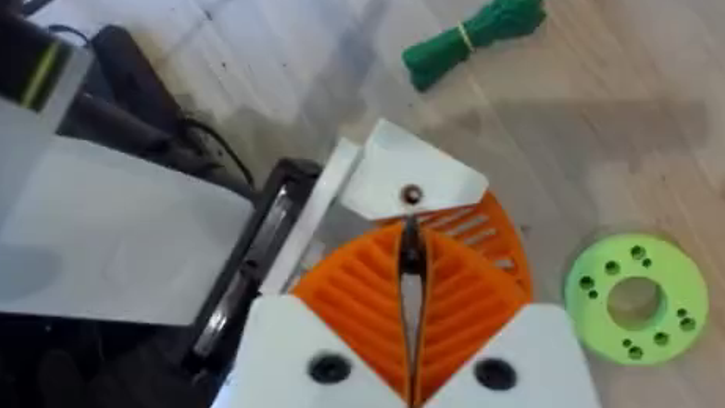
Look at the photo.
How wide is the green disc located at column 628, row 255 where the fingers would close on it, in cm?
Approximately 9.0cm
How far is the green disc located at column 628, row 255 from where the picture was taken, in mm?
Approximately 380mm
